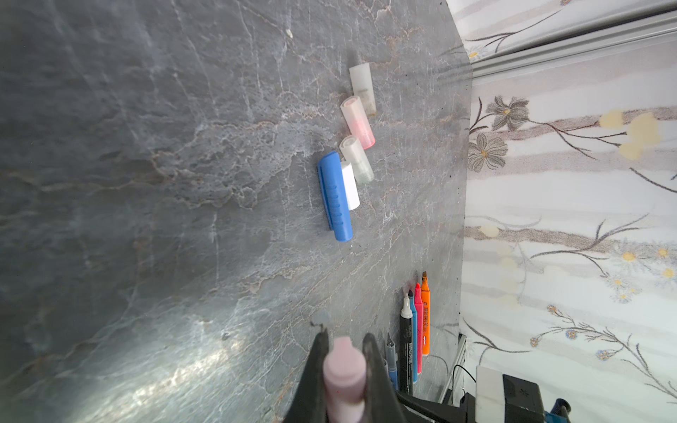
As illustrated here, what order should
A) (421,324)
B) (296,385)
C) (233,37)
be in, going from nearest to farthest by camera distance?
(233,37), (296,385), (421,324)

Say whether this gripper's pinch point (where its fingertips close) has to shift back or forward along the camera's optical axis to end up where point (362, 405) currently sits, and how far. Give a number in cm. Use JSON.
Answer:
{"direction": "back", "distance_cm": 2.4}

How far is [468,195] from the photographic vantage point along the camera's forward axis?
693mm

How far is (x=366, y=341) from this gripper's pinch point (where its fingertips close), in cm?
1.6

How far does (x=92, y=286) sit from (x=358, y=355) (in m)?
0.088

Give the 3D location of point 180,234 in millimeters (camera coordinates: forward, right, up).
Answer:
(96, -66, -9)

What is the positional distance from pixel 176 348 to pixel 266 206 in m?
0.068

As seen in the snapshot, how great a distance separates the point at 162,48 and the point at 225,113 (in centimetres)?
2.8

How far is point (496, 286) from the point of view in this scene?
67.1cm

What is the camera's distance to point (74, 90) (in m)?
0.071

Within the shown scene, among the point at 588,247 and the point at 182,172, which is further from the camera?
the point at 588,247

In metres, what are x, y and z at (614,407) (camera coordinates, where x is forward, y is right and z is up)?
(0.550, 0.630, -0.434)

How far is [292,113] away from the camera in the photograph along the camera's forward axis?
138mm

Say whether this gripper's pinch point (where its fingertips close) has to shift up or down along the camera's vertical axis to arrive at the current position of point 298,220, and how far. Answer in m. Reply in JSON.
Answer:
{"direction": "up", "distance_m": 0.044}

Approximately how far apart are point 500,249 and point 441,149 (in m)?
0.424

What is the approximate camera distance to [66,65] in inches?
2.73

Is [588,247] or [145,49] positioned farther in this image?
[588,247]

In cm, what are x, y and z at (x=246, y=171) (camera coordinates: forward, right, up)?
(11.7, -4.8, 1.7)

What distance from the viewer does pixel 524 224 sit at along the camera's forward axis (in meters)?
0.621

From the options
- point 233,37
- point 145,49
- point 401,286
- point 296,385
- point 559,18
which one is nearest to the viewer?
point 145,49

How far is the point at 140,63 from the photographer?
0.083m

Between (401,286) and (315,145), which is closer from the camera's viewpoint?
(315,145)

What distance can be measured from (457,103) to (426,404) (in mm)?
471

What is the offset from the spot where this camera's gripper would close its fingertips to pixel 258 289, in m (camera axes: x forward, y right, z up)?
(0.031, -0.046, 0.010)

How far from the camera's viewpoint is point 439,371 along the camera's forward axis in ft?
1.616

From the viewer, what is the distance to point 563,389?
60.1 cm

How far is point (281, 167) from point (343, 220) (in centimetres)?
5.3
